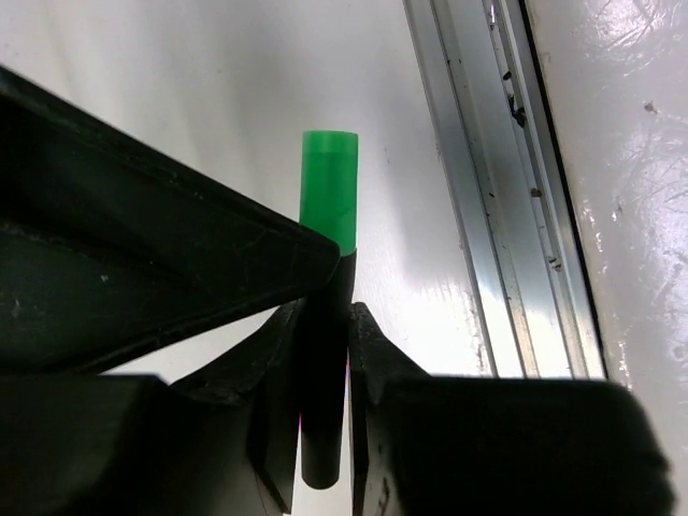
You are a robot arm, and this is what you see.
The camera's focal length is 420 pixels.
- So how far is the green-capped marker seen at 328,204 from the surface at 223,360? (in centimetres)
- 4.7 cm.
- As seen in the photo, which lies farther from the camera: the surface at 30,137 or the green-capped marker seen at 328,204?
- The green-capped marker seen at 328,204.
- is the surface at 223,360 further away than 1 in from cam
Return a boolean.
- True
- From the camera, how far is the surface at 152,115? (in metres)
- 0.327 m.
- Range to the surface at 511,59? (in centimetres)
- 24.7 cm.
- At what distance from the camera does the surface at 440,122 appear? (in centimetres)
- 26.3 cm.
